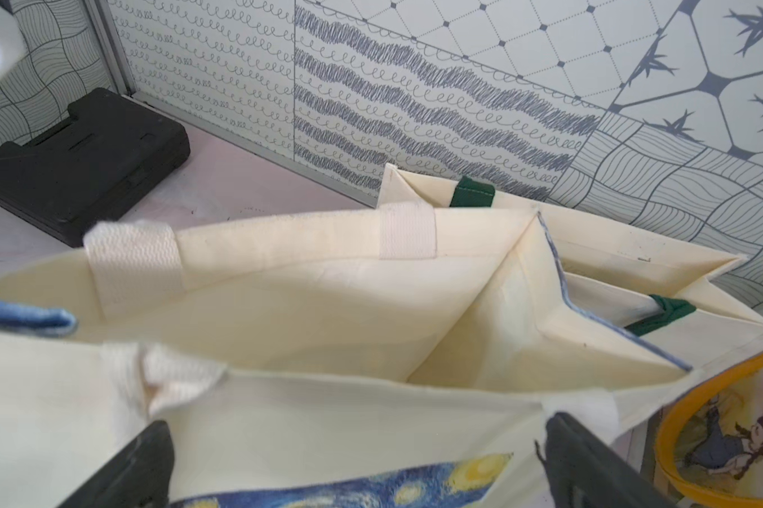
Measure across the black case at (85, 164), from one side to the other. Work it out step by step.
Physical span ≈ 17.3 cm
Edges: (56, 125), (122, 214)
Apparent span = sqrt((122 - 56)^2 + (214 - 125)^2) = 111 px
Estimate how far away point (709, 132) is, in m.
0.40
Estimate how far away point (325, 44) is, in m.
0.53
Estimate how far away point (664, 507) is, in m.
0.07
